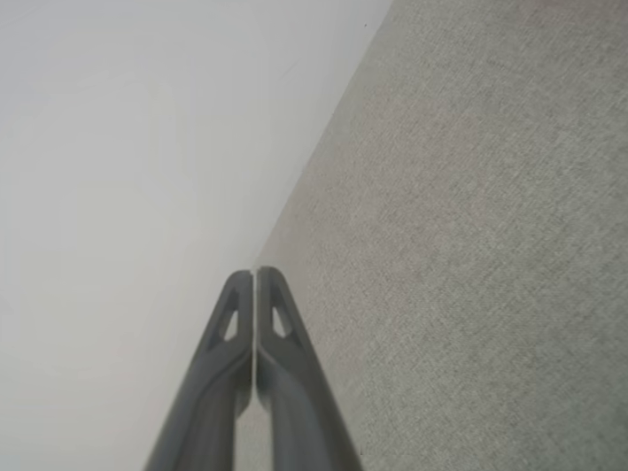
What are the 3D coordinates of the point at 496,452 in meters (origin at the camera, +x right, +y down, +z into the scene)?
(0.063, 0.076, 0.167)

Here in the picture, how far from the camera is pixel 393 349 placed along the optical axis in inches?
8.72

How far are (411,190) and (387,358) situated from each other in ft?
0.28

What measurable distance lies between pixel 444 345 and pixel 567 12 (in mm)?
144

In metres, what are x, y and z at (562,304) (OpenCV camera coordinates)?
(0.081, 0.022, 0.158)

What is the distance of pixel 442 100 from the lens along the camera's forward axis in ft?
0.79

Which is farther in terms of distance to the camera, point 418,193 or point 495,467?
point 418,193

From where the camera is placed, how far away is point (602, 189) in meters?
0.15

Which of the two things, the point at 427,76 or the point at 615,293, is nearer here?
the point at 615,293

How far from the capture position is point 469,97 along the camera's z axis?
0.722ft

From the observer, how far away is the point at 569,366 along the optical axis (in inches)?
5.98

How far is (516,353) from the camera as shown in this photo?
0.17m

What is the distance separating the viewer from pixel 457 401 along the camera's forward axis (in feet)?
0.61

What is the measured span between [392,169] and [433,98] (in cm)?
4.4

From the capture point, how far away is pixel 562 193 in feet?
0.54

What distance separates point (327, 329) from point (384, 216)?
7.9 centimetres

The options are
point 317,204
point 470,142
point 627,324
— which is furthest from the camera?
point 317,204

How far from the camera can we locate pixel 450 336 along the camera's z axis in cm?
19.4

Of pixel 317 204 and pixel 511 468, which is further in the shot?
pixel 317 204

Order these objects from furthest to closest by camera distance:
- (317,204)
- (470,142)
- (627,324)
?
(317,204) > (470,142) > (627,324)

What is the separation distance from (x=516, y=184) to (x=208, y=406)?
0.16m

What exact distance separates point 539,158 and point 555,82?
0.102 ft

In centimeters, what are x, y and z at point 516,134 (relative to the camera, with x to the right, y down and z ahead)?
(8.2, -4.2, 18.9)
